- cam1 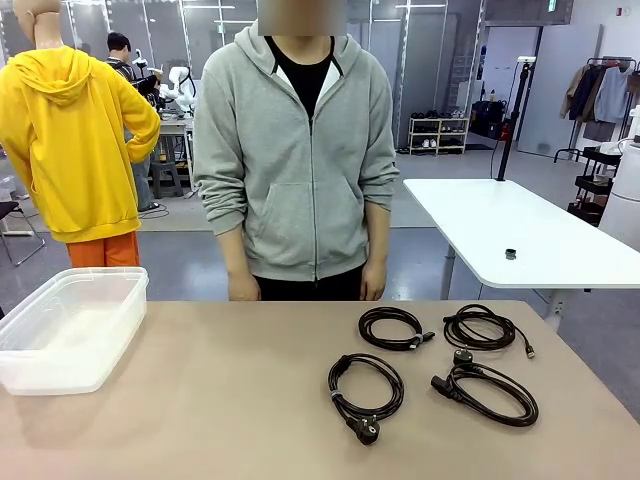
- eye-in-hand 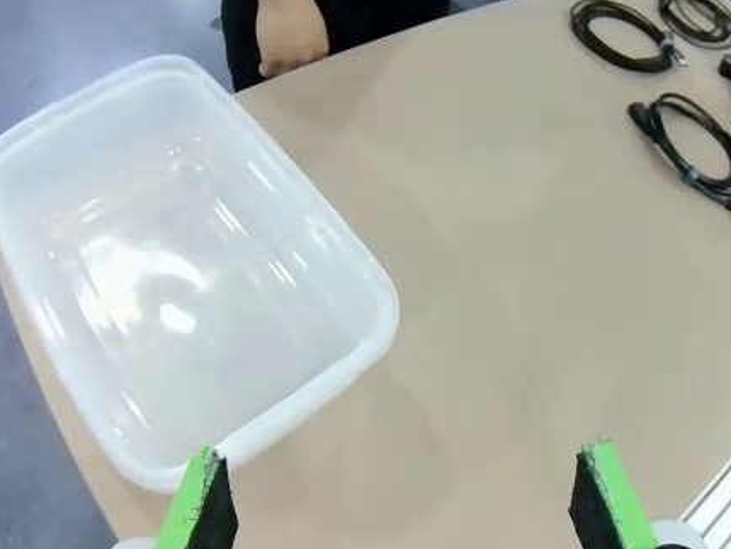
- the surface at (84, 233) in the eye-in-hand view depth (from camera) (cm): 52.9
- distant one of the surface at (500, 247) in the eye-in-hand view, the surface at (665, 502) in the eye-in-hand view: surface at (500, 247) in the eye-in-hand view
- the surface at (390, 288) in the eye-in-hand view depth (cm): 40.1
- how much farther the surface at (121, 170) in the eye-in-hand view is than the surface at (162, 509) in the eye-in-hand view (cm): 12.7
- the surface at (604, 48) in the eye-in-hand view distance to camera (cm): 74.0
